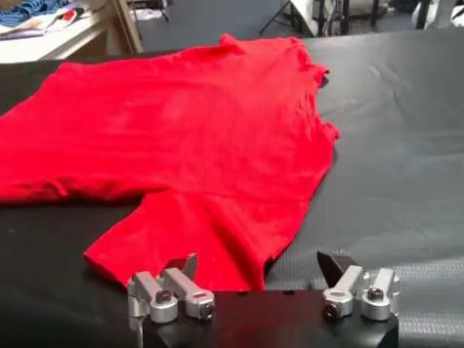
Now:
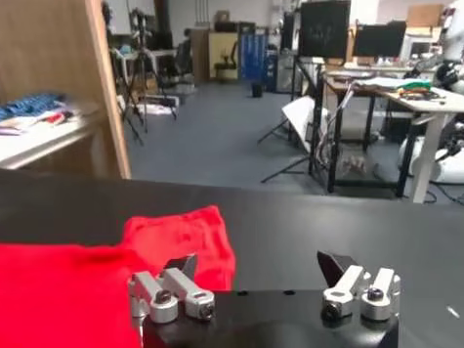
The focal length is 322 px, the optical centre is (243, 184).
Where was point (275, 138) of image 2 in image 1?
[278, 25]
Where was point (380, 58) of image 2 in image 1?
out of view
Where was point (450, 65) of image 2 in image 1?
out of view
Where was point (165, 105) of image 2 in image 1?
[154, 7]
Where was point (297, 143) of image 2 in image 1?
[301, 27]
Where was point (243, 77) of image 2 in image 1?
out of view
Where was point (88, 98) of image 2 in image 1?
out of view
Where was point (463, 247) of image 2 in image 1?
out of view
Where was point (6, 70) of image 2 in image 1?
out of view
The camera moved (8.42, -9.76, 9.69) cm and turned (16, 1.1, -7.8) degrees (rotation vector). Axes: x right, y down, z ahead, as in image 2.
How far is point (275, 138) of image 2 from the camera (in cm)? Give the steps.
Same point in image 1: (278, 25)
Lens distortion: small
With the camera's turn undone = (278, 25) rotated by (-16, -1.1, 7.8) degrees = (283, 131)
Shift in x = 283 - 275 = 8 px, too small to triangulate
Depth by eye ≈ 355.0 cm
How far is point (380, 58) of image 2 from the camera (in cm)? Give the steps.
Same point in image 1: out of view, so can't triangulate
Depth by eye ≈ 353.3 cm
